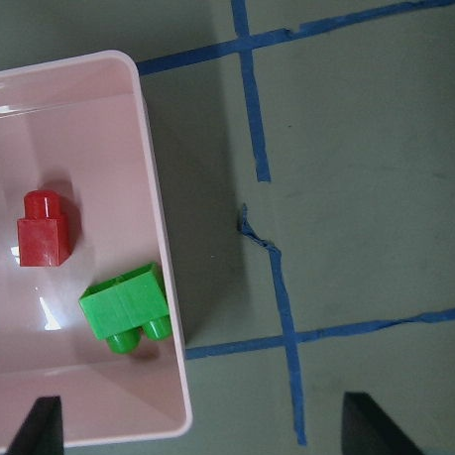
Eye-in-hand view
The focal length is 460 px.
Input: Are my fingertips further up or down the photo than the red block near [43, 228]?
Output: In the photo, the fingertips appear further down.
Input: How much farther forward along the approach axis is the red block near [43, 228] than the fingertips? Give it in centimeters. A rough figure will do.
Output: Looks like 20 cm.
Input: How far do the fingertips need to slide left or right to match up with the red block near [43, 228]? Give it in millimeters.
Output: My estimate is 107 mm left.
